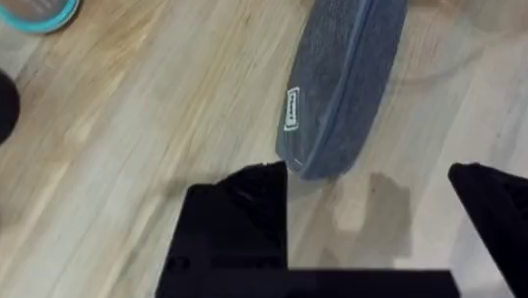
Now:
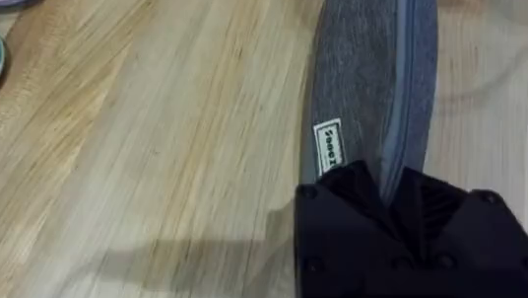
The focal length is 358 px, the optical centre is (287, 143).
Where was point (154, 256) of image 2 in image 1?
[164, 154]
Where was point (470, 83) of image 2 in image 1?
[422, 72]
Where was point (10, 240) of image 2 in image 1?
[75, 126]
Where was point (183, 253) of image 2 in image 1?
[183, 156]
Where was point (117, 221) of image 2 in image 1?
[143, 127]
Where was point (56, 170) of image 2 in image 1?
[107, 85]
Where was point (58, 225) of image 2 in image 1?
[105, 122]
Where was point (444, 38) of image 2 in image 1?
[413, 32]
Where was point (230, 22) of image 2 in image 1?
out of view
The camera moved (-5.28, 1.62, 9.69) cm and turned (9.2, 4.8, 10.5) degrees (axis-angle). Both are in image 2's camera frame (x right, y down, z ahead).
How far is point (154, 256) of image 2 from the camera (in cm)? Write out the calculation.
Match in image 1: (164, 154)
Lens distortion: small
Corrected for the turn = (164, 154) rotated by (-9.2, -4.8, -10.5) degrees = (136, 240)
Shift in x = 136 - 154 = -18 px
Pixels from centre = 136 - 287 = -151 px
Depth = (focal length * move right - pixels from centre * move ahead) / shift = (358 * (-5.28) - (-151) * 9.69) / (-18) = (-1890.24 - (-1463.19)) / (-18) = -427.05 / (-18) = 23.7 cm
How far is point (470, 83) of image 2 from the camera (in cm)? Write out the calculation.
Match in image 1: (422, 72)
Lens distortion: small
Corrected for the turn = (422, 72) rotated by (-9.2, -4.8, -10.5) degrees = (377, 112)
Shift in x = 377 - 470 = -93 px
Pixels from centre = 377 - 287 = 90 px
Depth = (focal length * move right - pixels from centre * move ahead) / shift = (358 * (-5.28) - 90 * 9.69) / (-93) = (-1890.24 - 872.1) / (-93) = -2762.34 / (-93) = 29.7 cm
